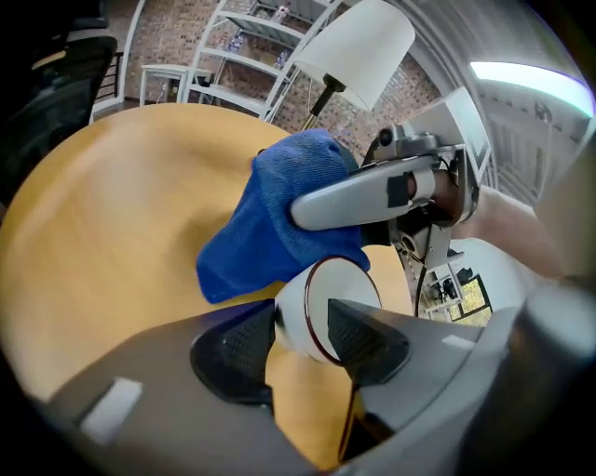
proximity winner the point at (297, 111) vs the point at (389, 307):
point at (389, 307)
proximity winner the point at (188, 257) vs the cloth at (279, 218):
cloth at (279, 218)
depth to the point at (205, 218) (millimeters):
161
the point at (332, 253) camera depth (millimeters):
113
the point at (175, 234) / the point at (307, 157) distance (millimeters):
163
